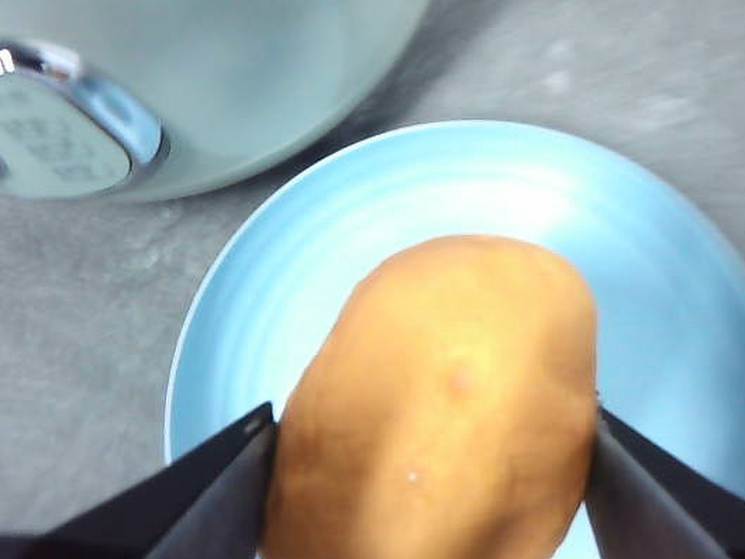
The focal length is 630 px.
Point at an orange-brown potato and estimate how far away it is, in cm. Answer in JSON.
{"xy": [434, 452], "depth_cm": 9.4}
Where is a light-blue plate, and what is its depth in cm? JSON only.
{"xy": [693, 358], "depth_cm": 22.1}
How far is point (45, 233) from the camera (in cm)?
26.6
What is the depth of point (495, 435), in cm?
9.6
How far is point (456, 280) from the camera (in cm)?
10.9
